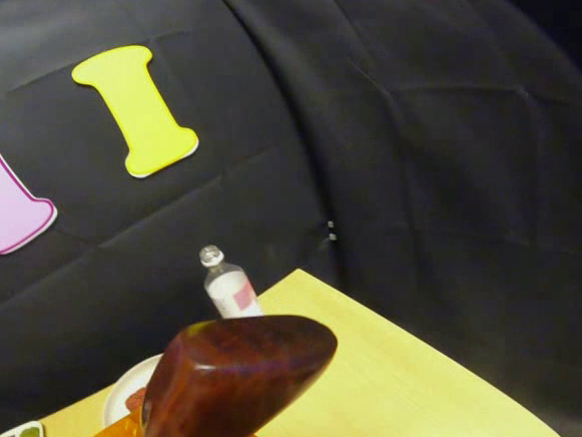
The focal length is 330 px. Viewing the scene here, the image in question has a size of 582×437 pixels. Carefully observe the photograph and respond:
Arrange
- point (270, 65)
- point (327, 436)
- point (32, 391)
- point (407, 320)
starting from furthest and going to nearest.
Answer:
point (407, 320), point (270, 65), point (32, 391), point (327, 436)

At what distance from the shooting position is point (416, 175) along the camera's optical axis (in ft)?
2.258

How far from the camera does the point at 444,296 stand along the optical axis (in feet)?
2.529

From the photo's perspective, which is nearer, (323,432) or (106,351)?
(323,432)

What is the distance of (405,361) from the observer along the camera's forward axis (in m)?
0.379

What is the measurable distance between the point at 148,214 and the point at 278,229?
1.097 ft

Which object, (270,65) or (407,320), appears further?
(407,320)

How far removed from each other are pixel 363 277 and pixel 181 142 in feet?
2.105

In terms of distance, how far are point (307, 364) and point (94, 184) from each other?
588 mm

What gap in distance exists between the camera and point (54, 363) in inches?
18.32

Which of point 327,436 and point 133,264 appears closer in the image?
point 327,436

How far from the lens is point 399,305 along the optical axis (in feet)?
2.898

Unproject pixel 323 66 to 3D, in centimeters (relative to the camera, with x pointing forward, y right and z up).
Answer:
(67.0, 10.9, 39.3)

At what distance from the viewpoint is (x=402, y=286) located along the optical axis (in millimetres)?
851

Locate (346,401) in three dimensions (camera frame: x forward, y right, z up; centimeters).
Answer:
(34.7, 9.2, -24.9)

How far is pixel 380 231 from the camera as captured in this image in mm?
821

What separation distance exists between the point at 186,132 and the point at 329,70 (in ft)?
1.205

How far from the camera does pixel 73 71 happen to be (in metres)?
0.463

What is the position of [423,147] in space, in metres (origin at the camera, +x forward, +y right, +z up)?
(0.645, 0.302, 0.178)

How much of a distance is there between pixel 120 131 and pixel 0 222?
303mm

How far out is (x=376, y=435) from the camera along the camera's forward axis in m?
0.287

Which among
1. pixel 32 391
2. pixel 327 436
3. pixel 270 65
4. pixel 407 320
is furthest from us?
pixel 407 320

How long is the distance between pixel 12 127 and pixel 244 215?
540mm
